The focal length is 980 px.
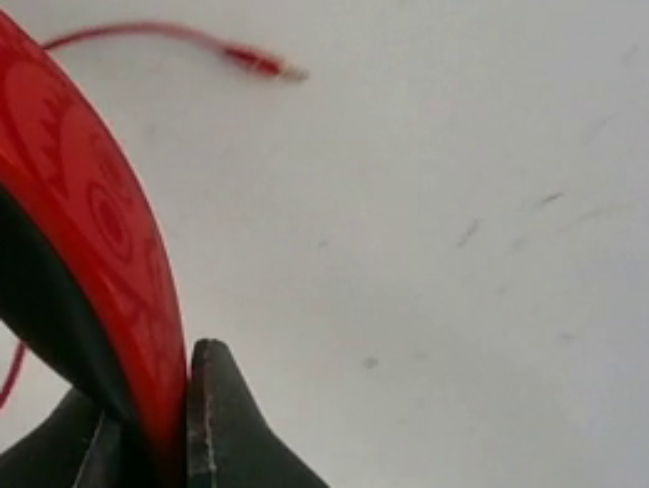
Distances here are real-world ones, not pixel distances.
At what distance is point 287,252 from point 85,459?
11.27 inches

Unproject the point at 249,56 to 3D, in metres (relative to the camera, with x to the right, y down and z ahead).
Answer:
(-0.030, -0.074, 0.385)

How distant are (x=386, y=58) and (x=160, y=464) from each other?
0.318m

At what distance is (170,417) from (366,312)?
0.949 feet

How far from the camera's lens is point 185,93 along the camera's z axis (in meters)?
0.374

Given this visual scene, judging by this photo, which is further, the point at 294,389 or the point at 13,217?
the point at 294,389

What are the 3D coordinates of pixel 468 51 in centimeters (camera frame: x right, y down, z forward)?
(6.0, -8.2, 42.4)

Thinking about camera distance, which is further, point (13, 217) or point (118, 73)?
point (118, 73)

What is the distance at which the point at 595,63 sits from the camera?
44.8cm

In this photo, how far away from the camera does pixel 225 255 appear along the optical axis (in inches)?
14.85

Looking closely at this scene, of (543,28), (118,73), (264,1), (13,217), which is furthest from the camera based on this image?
(543,28)

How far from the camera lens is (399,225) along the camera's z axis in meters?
0.407

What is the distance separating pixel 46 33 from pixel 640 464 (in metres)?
0.312

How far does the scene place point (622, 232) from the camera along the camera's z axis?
449 mm

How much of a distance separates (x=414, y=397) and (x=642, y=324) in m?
0.117

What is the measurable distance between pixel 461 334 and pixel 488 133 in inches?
3.40

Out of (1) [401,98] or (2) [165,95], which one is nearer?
(2) [165,95]

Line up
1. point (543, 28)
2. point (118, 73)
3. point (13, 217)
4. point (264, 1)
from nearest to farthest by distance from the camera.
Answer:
point (13, 217) → point (118, 73) → point (264, 1) → point (543, 28)

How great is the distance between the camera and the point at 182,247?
0.371m

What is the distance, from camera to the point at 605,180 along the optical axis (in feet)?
1.467

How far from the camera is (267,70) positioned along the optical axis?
388mm

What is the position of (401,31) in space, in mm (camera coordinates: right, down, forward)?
(31, -88, 412)

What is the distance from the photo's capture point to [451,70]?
42.0cm
